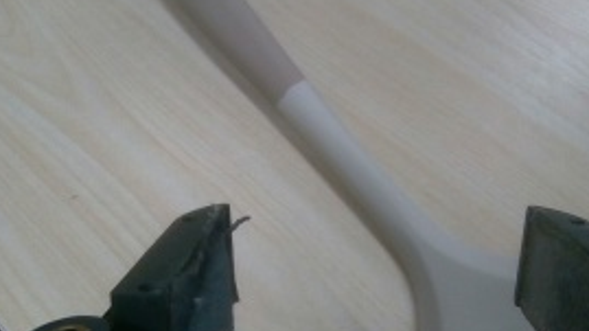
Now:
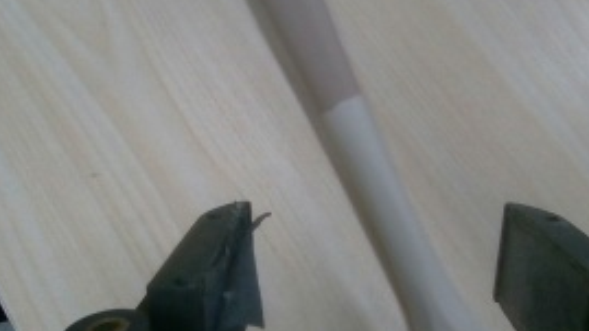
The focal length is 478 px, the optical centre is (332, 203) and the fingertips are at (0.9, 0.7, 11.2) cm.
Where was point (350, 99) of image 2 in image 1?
[296, 85]
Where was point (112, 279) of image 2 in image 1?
[105, 283]
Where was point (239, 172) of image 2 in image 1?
[212, 168]
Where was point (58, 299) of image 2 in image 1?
[53, 310]
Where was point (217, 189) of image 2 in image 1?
[195, 188]
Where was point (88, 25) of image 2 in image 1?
[51, 79]
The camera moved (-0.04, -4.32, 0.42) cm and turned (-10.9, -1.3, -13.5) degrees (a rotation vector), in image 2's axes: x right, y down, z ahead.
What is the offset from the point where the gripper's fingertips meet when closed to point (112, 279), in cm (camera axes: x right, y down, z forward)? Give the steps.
Match in image 1: (105, 283)
Lens distortion: small
With the camera's turn undone = (105, 283) rotated by (10.9, 1.3, 13.5) degrees = (117, 139)
Shift in y = 139 − 279 = -140 px
Pixels from centre = 139 − 203 = -64 px
Depth = (focal length × move down − pixels from centre × move ahead) ÷ shift = (478 × (-4.32) − (-64) × 0.42) ÷ (-140) = (-2064.96 − (-26.88)) ÷ (-140) = -2038.08 ÷ (-140) = 14.6 cm
Right of the camera = (x − centre x) × depth ÷ focal length = (112 − 332) × 14.6 ÷ 478 = -6.7 cm
Down from the camera = (y − centre y) × depth ÷ focal length = (279 − 203) × 14.6 ÷ 478 = 2.3 cm
From the fingertips = (right, down, depth) − fingertips = (-6.7, 2.3, 14.6) − (0.9, 0.7, 11.2) = (-7.6, 1.6, 3.4) cm
Between the fingers? no
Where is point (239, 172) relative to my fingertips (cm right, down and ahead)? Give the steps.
Match in image 1: (212, 168)
Lens distortion: small
With the camera's turn undone = (212, 168) rotated by (10.9, 1.3, 13.5) degrees = (242, 48)
Shift in y = 48 − 172 = -124 px
Pixels from centre = 48 − 203 = -155 px
Depth = (focal length × move down − pixels from centre × move ahead) ÷ shift = (478 × (-4.32) − (-155) × 0.42) ÷ (-124) = (-2064.96 − (-65.1)) ÷ (-124) = -1999.86 ÷ (-124) = 16.1 cm
Right of the camera = (x − centre x) × depth ÷ focal length = (239 − 332) × 16.1 ÷ 478 = -3.1 cm
Down from the camera = (y − centre y) × depth ÷ focal length = (172 − 203) × 16.1 ÷ 478 = -1.0 cm
From the fingertips = (right, down, depth) − fingertips = (-3.1, -1.0, 16.1) − (0.9, 0.7, 11.2) = (-4.0, -1.7, 4.9) cm
Between the fingers? no
